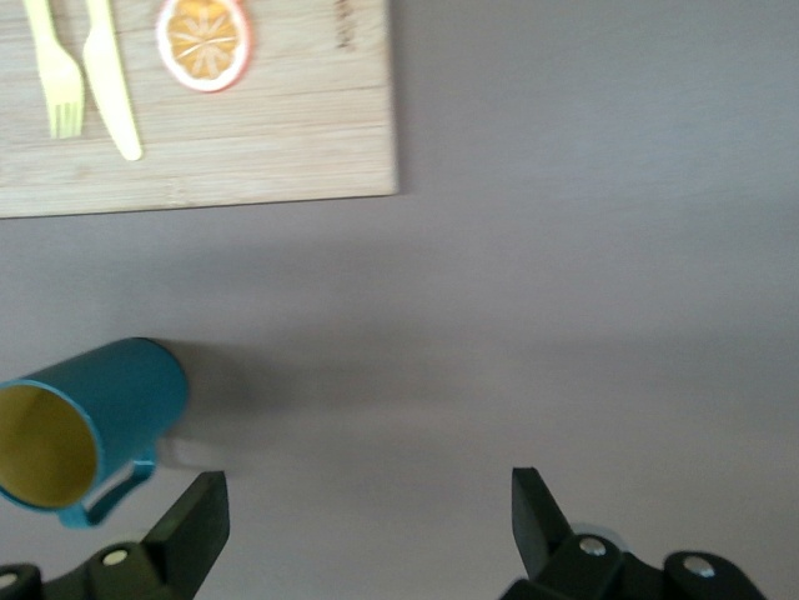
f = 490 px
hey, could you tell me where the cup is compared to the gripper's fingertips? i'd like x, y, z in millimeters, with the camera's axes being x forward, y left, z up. (97, 161, -3)
